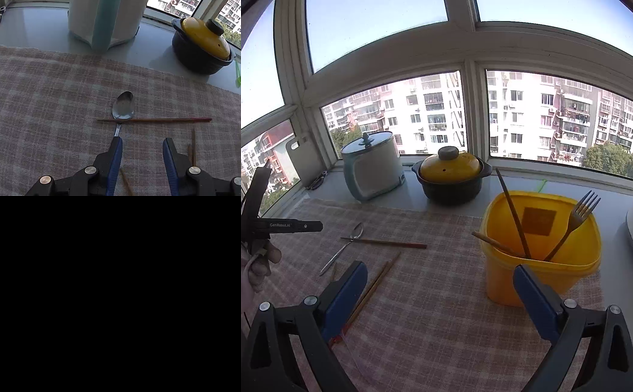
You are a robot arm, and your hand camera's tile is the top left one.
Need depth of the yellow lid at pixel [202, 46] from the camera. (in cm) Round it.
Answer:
27
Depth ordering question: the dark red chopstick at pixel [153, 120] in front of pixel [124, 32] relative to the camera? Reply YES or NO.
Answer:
YES
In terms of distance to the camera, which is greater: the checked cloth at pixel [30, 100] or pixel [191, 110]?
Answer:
pixel [191, 110]
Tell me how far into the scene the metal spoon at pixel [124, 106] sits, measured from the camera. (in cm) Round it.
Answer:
24
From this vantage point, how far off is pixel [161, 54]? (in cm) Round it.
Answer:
34
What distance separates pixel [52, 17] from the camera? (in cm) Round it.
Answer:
34
